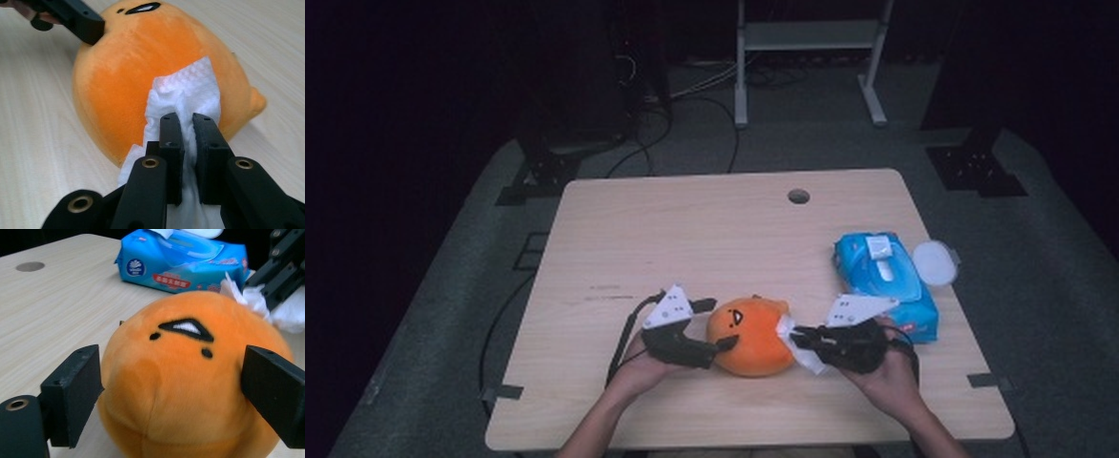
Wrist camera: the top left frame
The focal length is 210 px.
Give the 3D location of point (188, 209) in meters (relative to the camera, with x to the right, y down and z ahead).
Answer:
(0.013, 0.035, 0.076)

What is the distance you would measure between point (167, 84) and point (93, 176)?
0.112 meters

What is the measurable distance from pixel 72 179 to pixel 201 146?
135 mm

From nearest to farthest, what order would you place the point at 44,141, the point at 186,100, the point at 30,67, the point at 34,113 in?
the point at 186,100 → the point at 44,141 → the point at 34,113 → the point at 30,67

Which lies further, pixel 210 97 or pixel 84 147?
pixel 84 147

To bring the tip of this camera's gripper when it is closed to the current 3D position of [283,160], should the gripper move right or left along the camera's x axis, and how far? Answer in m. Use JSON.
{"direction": "right", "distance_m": 0.100}

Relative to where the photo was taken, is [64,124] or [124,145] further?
[64,124]

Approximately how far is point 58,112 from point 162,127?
16.5 centimetres

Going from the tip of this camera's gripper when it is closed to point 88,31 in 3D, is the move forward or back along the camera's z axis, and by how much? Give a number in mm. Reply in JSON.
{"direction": "forward", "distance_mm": 25}

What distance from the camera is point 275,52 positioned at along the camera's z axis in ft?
0.858

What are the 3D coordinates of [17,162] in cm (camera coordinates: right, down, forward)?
(-11.7, 4.2, 18.6)

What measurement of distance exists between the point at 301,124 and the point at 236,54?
0.115 metres

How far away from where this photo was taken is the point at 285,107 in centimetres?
20.9

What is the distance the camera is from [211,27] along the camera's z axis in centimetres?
29.8

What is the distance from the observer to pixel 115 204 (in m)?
0.064

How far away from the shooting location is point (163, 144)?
74 mm

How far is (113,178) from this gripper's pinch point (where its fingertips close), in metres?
0.091

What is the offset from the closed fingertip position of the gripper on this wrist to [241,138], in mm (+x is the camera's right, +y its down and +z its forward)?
(69, 16, 78)

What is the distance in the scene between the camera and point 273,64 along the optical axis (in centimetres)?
24.8

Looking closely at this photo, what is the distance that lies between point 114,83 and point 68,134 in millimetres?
115

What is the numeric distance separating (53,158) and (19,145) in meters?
0.037

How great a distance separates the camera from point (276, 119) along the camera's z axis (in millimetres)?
200

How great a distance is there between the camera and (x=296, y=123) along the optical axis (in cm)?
19.7

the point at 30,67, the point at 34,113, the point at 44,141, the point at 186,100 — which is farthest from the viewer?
the point at 30,67

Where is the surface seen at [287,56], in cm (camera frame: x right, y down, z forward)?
(17.3, -7.4, 25.5)

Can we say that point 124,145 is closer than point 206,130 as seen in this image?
No

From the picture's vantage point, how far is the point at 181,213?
0.250ft
